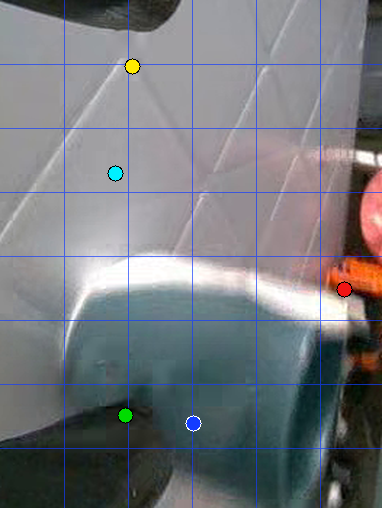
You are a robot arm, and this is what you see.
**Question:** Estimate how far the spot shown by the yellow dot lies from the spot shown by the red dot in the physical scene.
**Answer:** That's roughly 42.3 cm.

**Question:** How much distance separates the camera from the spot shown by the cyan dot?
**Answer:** Around 23.9 cm.

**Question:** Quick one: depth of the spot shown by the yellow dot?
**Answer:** Depth: 23.4 cm.

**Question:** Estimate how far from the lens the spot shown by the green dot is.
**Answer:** I'd say 10.4 cm.

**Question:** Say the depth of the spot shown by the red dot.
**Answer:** 60.1 cm or so.

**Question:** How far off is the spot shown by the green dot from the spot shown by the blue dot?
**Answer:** Roughly 9.3 cm.

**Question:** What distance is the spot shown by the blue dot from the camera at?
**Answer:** It's roughly 19.3 cm from the lens.

